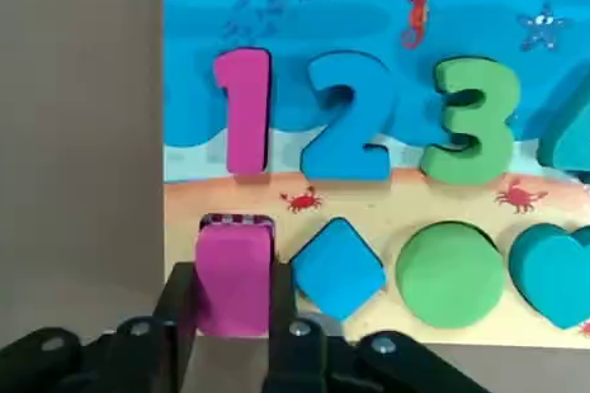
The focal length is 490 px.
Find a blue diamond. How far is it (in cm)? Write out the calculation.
Location: (335, 264)
Edges: (308, 241), (367, 300)
Span in the image = sqrt((367 - 308)**2 + (300 - 241)**2) = 83 px
Physical span ~ 2.7 cm
Depth = focal length * physical span / span in the image = 490 * 2.7 / 83 = 15.9 cm
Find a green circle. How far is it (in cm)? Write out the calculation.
Location: (451, 275)
Edges: (411, 236), (487, 312)
Span in the image = sqrt((487 - 411)**2 + (312 - 236)**2) = 107 px
Physical span ~ 3.5 cm
Depth = focal length * physical span / span in the image = 490 * 3.5 / 107 = 16.0 cm
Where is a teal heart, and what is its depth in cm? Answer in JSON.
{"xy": [571, 269], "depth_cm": 15.3}
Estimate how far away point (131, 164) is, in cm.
15.9
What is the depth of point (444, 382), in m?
0.090
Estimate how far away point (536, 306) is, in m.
0.156
